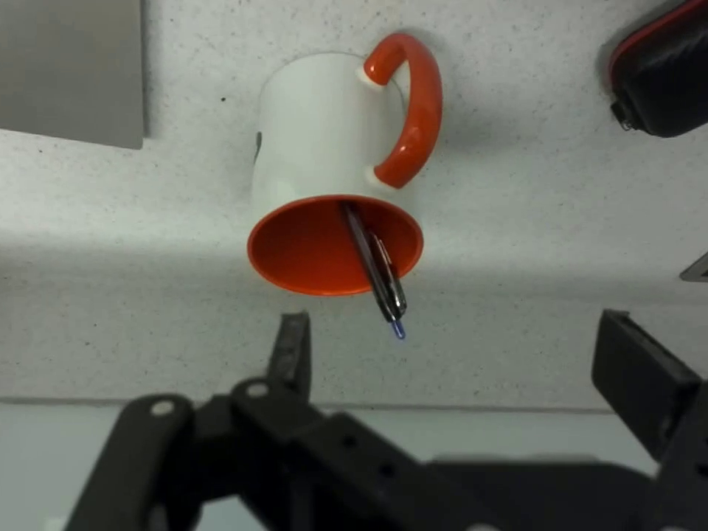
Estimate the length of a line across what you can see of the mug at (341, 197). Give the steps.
Real size ≈ 12.3 cm
Edges: (331, 295), (356, 56)
Size in pixels = sqrt((356 - 331)^2 + (295 - 56)^2) = 240 px
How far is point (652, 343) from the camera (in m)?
0.137
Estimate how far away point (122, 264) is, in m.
0.433
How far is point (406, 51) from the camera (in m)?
0.244
